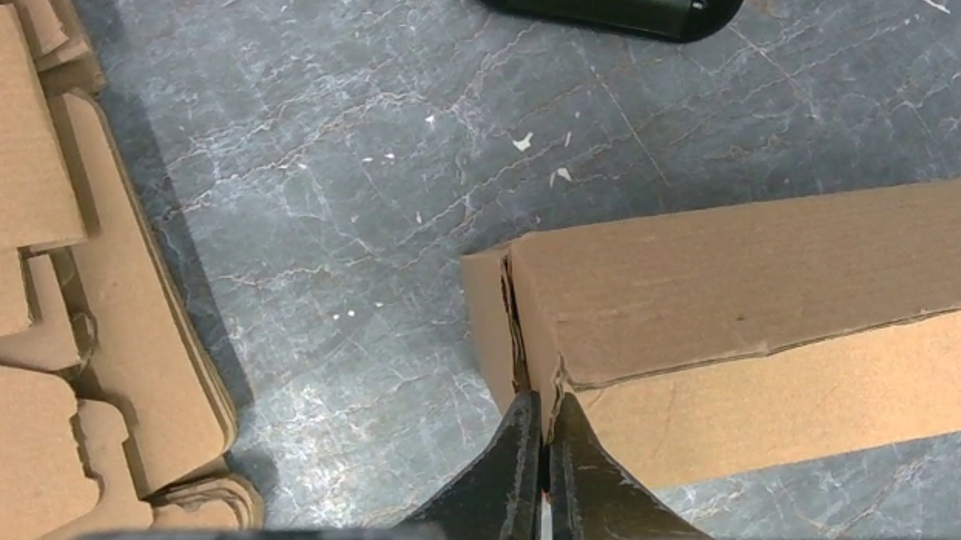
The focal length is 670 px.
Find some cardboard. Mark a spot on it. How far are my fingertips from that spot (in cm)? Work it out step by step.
Where the fingertips would meet: at (546, 407), depth ≈ 14.9 cm
Cardboard: at (768, 334), depth ≈ 14.8 cm
Forward = object depth - fingertip depth = 14.8 - 14.9 = -0.1 cm
Right of the fingertips ≈ 4.9 cm
Down from the fingertips ≈ -1.6 cm
Straight-line distance = √(forward² + right² + down²) = √((-0.1)² + 4.9² + (-1.6)²) = 5.2 cm
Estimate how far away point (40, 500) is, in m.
0.269
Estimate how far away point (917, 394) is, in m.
0.164
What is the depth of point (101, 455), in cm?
27.5
